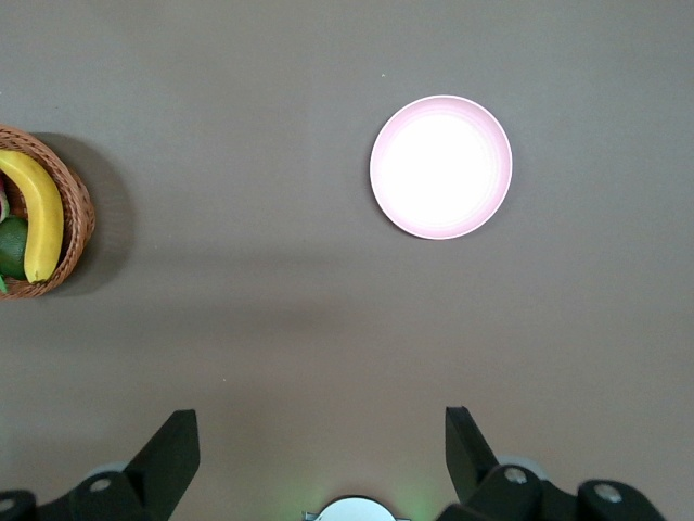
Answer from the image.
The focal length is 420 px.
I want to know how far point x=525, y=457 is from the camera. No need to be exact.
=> Approximately 27 inches.
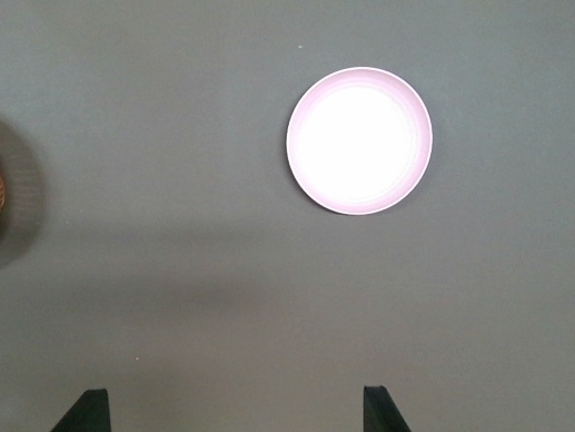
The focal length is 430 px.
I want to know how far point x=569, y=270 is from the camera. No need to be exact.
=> Approximately 25 inches.
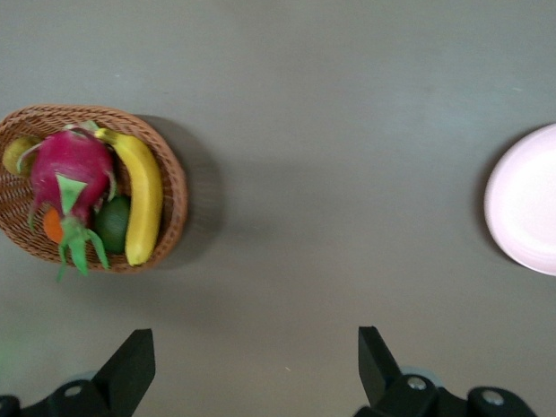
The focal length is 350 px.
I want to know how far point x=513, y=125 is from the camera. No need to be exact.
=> Approximately 17 inches.
